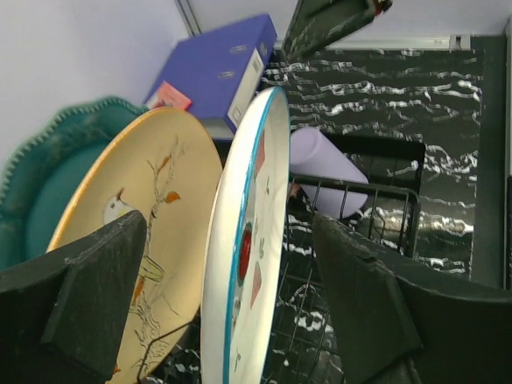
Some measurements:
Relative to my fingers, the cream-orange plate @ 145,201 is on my left.
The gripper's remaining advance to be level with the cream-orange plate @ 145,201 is 6.6 cm.
